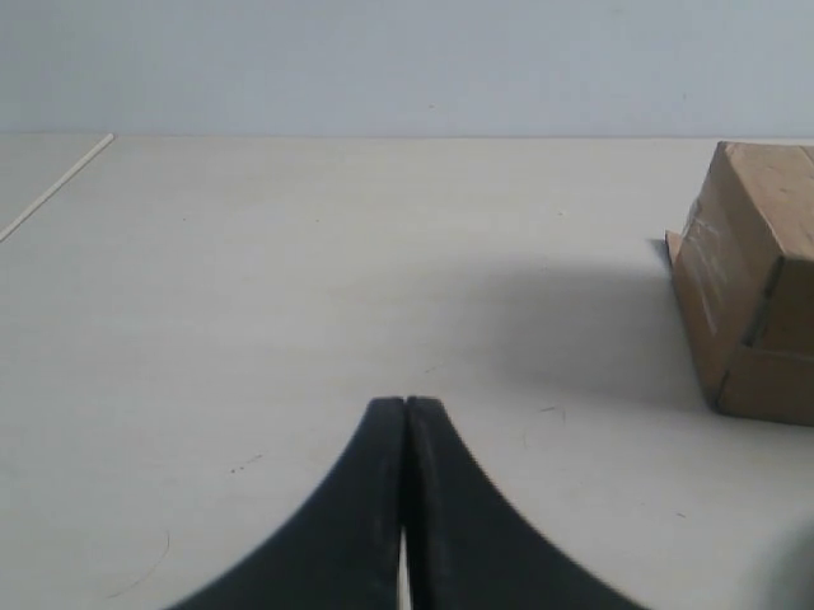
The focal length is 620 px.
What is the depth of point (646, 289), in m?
0.436
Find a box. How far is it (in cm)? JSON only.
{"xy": [742, 257], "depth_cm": 32.4}
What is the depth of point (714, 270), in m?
0.360
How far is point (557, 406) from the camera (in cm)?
34.9
